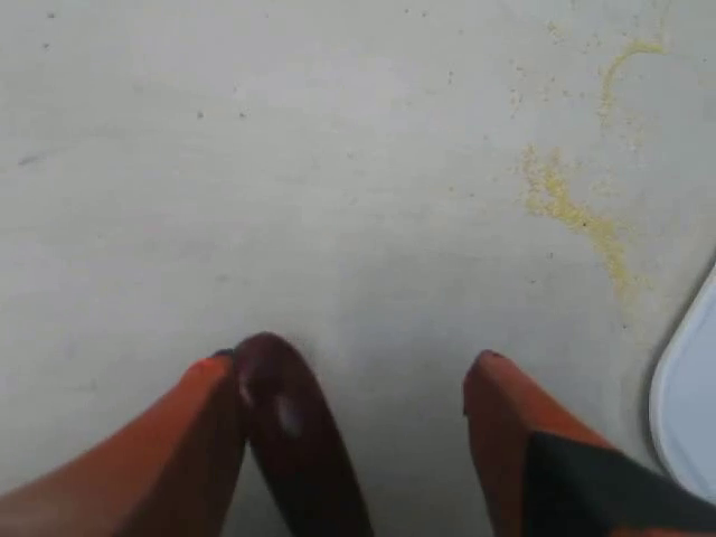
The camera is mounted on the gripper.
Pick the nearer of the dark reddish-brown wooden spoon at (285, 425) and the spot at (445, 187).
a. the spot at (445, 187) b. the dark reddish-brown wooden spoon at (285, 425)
b
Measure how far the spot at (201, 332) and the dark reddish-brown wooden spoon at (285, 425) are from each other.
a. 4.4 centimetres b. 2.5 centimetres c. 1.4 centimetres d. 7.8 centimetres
a
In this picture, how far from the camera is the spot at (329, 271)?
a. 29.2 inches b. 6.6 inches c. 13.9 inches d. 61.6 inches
b
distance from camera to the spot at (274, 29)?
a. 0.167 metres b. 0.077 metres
a
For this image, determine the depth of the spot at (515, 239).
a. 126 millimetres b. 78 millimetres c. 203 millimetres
c
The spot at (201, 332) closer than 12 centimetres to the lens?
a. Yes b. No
b
